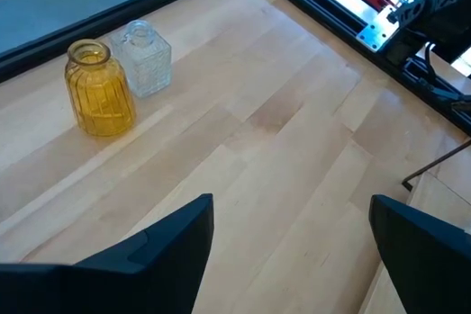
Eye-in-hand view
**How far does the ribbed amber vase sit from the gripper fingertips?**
roughly 11.1 in

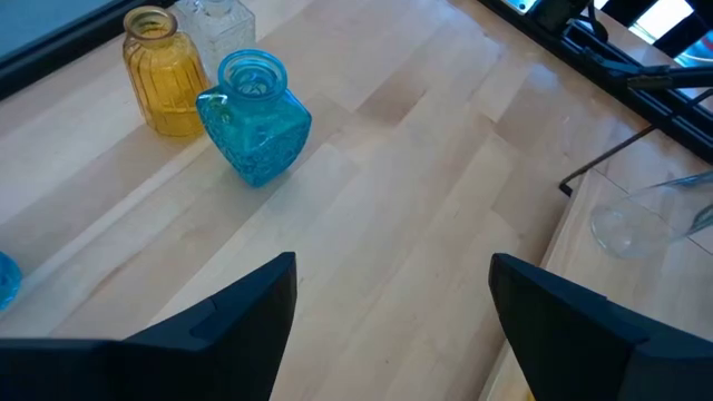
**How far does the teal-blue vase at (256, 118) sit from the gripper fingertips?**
roughly 7.7 in

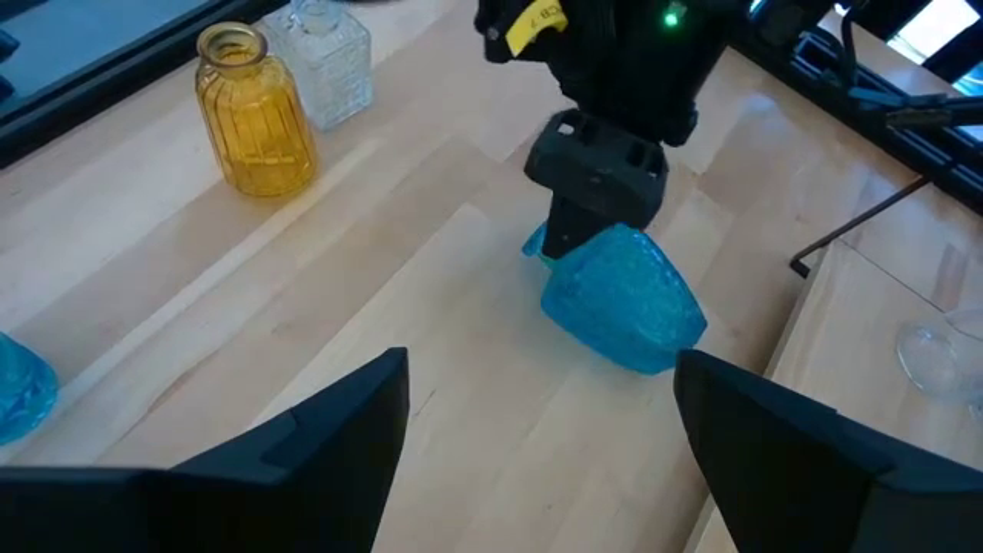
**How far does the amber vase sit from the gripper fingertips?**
roughly 10.5 in

